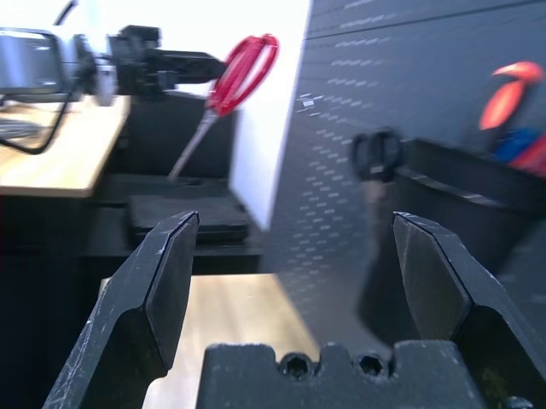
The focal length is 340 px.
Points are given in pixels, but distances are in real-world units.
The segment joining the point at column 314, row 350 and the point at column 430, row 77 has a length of 36 centimeters.
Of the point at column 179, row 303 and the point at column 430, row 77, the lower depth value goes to the point at column 179, row 303.
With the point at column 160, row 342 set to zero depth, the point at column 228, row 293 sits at 46 centimeters.
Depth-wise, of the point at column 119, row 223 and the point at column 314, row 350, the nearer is the point at column 314, row 350.
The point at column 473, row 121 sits 27 centimeters from the camera.
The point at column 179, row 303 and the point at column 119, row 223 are 94 centimeters apart.
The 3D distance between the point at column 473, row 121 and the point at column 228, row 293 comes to 42 centimeters.
